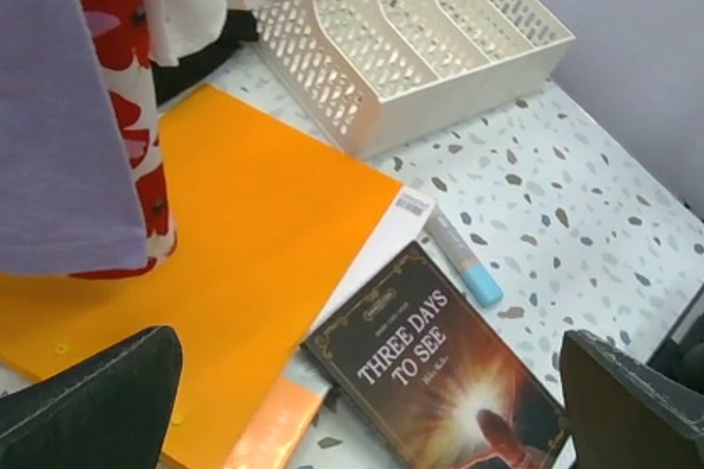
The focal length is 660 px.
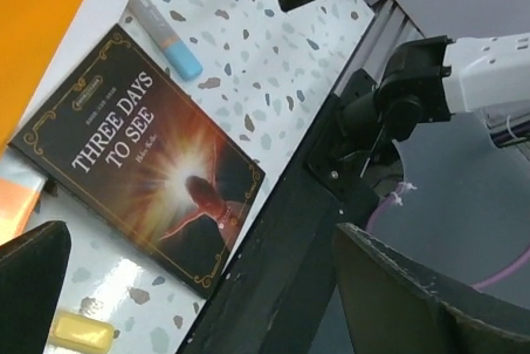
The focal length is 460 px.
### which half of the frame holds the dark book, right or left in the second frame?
left

